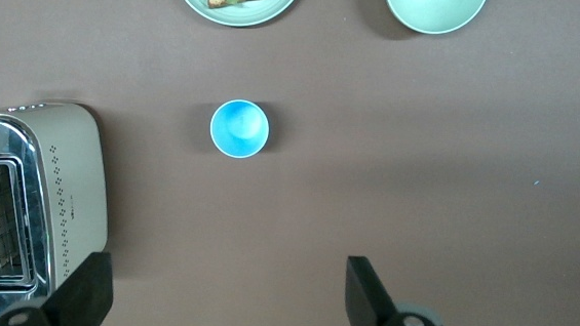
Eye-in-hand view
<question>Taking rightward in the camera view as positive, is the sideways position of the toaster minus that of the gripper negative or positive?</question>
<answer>negative</answer>
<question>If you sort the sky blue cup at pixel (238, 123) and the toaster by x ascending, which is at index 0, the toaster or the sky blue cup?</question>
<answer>the toaster</answer>
